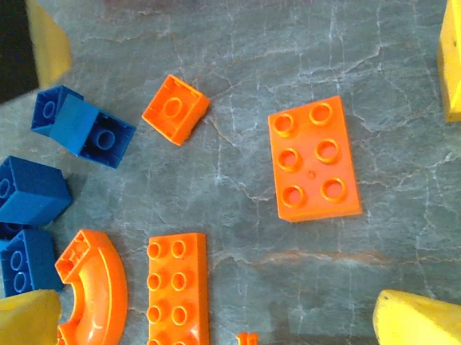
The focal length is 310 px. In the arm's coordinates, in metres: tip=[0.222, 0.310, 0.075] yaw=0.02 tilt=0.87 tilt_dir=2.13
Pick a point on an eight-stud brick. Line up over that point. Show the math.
Eight-stud brick: at (176, 298)
Going straight down, the gripper lands at: (284, 293)
Offset right in the image ≈ -0.052 m
Offset up in the image ≈ -0.003 m
Image right, in the arm's axes = (cos(yaw), sin(yaw)) = (cos(0.02), sin(0.02)) = (1.000, 0.020)
Image up, in the arm's axes = (-sin(yaw), cos(yaw)) = (-0.020, 1.000)
Move = offset right × image right + offset up × image up = -0.052 × (1.000, 0.020) + (-0.003) × (-0.020, 1.000) = (-0.052, -0.004) m
New position = tip + move = (0.222, 0.310) + (-0.052, -0.004) = (0.170, 0.306) m
Distance to move = √((-0.052)² + (-0.004)²) = 0.052 m
Lined up before the move (within 0.02 m)? 0.052 ≥ 0.02, so no
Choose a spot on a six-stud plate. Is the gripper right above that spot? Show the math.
Six-stud plate: at (313, 169)
Going straight down, the gripper lands at: (284, 293)
Offset right in the image ≈ 0.022 m
Offset up in the image ≈ 0.051 m
Image right, in the arm's axes = (cos(yaw), sin(yaw)) = (cos(0.02), sin(0.02)) = (1.000, 0.020)
Image up, in the arm's axes = (-sin(yaw), cos(yaw)) = (-0.020, 1.000)
Move = offset right × image right + offset up × image up = 0.022 × (1.000, 0.020) + 0.051 × (-0.020, 1.000) = (0.021, 0.051) m
New position = tip + move = (0.222, 0.310) + (0.021, 0.051) = (0.243, 0.361) m
Distance to move = √(0.021² + 0.051²) = 0.055 m
Lined up (within 0.02 m)? 0.055 ≥ 0.02, so no
